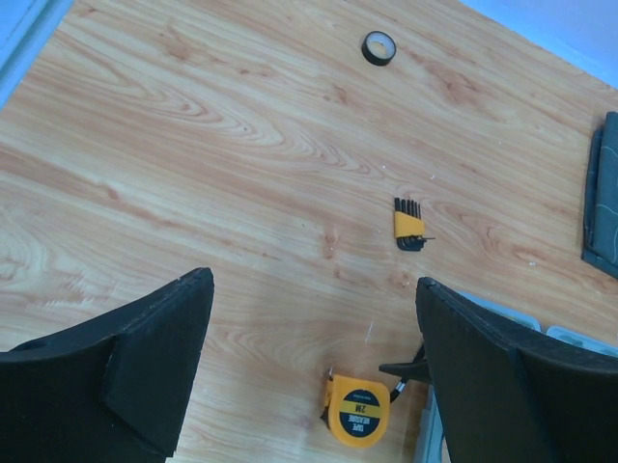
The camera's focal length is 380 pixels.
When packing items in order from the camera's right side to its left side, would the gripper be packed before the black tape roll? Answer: No
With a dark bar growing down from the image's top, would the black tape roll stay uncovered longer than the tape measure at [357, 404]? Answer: No
